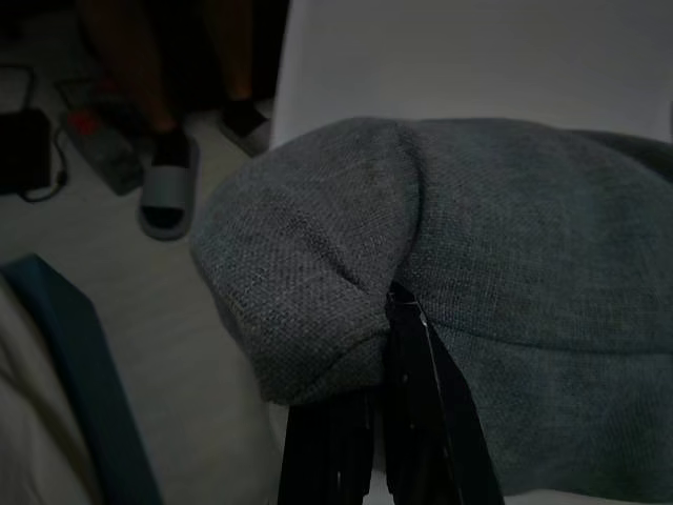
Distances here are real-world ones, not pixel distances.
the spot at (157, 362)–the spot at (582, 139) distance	839 mm.
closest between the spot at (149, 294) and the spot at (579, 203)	The spot at (579, 203).
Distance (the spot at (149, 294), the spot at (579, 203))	877 mm.
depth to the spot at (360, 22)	373 mm.
